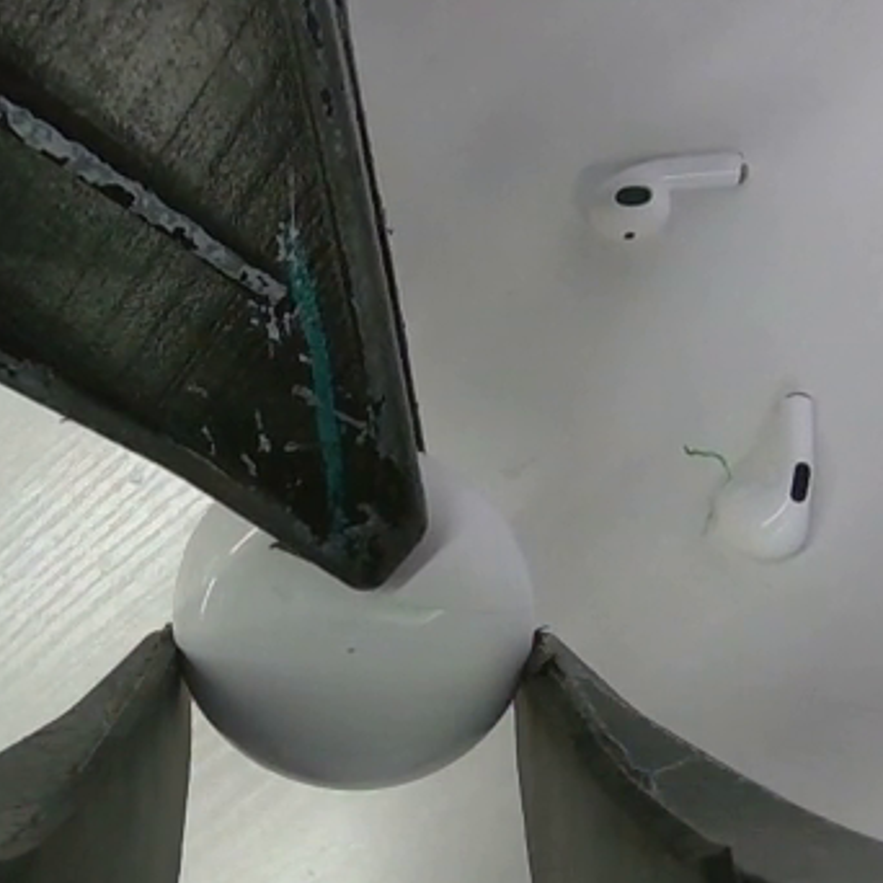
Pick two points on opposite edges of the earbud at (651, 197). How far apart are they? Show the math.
Actual span: about 3.3 cm
Endpoints: (589, 218), (746, 166)
Apparent span = sqrt((746 - 589)^2 + (218 - 166)^2) = 165 px
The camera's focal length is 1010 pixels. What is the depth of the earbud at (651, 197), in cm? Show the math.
Depth = focal length * actual span / apparent span = 1010 * 3.3 / 165 = 20.2 cm
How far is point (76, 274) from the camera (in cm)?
10.5
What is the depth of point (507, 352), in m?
0.209
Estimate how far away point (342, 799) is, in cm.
21.2
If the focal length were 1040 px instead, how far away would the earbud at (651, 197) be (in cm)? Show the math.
Depth = focal length * actual span / apparent span = 1040 * 3.3 / 165 = 20.8 cm
